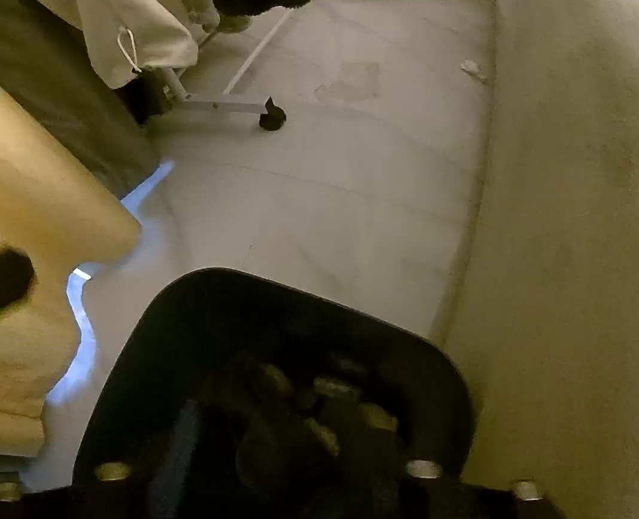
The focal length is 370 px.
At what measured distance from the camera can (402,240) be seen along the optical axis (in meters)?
0.531

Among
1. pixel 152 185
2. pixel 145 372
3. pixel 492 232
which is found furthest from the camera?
pixel 152 185

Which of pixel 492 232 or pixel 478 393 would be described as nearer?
pixel 478 393

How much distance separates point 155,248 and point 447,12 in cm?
94.5

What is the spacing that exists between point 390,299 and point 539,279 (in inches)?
13.00

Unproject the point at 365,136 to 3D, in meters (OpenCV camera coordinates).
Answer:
(0.086, -0.217, 0.623)

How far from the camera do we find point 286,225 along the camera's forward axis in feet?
1.859

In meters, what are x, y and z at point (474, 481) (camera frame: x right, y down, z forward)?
(0.077, 0.100, 0.139)

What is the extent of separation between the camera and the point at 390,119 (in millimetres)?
635

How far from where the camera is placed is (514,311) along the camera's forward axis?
0.631 feet

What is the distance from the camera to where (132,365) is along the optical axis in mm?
212

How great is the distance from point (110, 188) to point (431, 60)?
2.327 ft

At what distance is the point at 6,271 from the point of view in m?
0.073

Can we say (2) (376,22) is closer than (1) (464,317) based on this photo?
No

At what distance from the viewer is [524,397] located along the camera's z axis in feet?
0.444

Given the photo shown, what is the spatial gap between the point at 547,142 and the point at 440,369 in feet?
0.591

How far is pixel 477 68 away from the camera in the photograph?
675mm

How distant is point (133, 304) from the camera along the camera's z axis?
55.0 centimetres

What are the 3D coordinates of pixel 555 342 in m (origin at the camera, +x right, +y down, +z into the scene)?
(0.101, 0.031, 0.130)

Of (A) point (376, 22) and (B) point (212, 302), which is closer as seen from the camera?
(B) point (212, 302)

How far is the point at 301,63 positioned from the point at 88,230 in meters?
0.569

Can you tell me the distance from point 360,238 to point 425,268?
10.5 centimetres

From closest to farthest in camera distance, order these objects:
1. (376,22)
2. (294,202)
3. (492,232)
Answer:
(492,232)
(294,202)
(376,22)
